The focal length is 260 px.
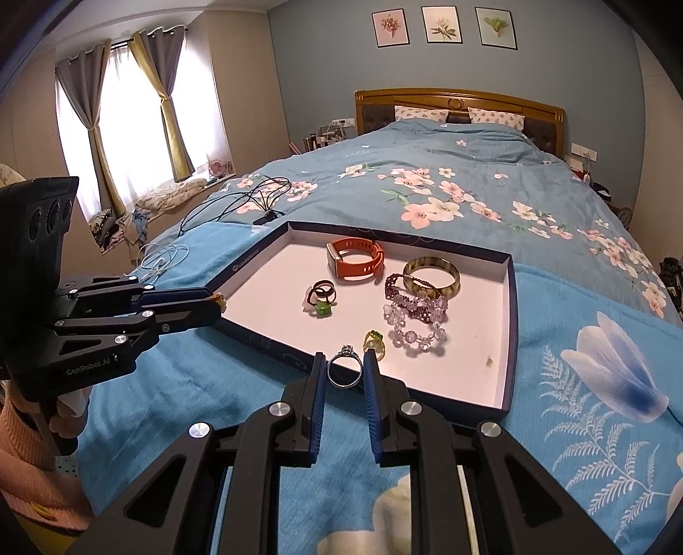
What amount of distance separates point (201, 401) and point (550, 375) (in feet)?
0.96

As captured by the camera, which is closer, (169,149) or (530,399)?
(530,399)

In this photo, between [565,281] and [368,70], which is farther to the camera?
[368,70]

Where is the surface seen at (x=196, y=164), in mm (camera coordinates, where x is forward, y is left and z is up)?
(2108, 1485, 1328)

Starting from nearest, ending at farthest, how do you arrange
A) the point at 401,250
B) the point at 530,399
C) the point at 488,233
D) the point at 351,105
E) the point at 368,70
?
1. the point at 530,399
2. the point at 401,250
3. the point at 488,233
4. the point at 368,70
5. the point at 351,105

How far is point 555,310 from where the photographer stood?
0.668 ft

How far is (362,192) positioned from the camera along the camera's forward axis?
1.948ft

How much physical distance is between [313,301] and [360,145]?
4.812 ft

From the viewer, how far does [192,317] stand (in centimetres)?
14.4

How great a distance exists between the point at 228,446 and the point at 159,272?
414mm

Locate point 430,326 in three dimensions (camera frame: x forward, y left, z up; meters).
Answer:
(0.222, -0.077, -0.027)

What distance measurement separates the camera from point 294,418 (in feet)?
0.26

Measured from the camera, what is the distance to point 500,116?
1270 mm

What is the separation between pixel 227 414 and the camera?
17.7 cm

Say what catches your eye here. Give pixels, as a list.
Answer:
- horn-coloured bangle [431,276]
- silver ring [345,370]
- orange smartwatch [354,263]
- green stone ring [323,308]
- purple bead bracelet [406,295]
- clear bead bracelet [416,329]

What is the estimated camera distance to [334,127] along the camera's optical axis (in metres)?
2.21

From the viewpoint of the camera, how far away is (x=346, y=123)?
2.14 meters

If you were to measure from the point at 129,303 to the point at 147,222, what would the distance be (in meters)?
2.10
